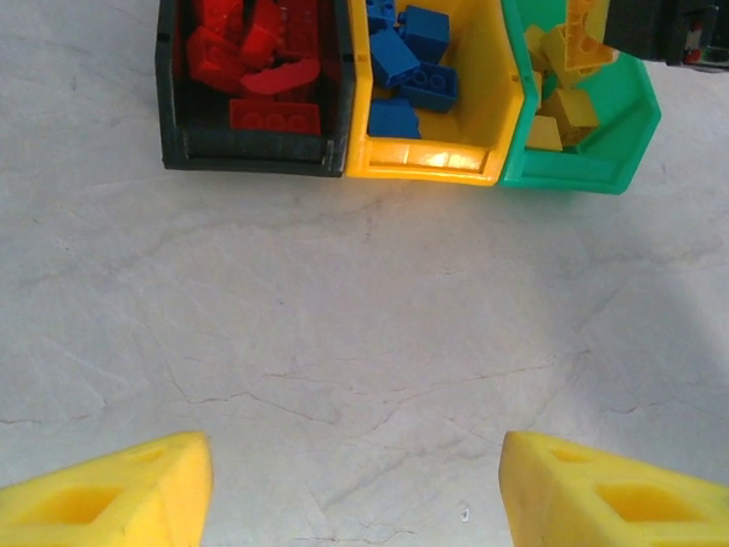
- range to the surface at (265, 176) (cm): 35.3
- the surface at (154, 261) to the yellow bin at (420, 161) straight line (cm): 19.7
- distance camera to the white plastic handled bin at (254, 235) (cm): no white plastic handled bin in view
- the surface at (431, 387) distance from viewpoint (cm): 33.4
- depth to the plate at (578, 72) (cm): not in the image
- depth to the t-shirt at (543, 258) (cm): not found
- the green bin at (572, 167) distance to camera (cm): 38.0
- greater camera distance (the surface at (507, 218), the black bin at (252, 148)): surface at (507, 218)
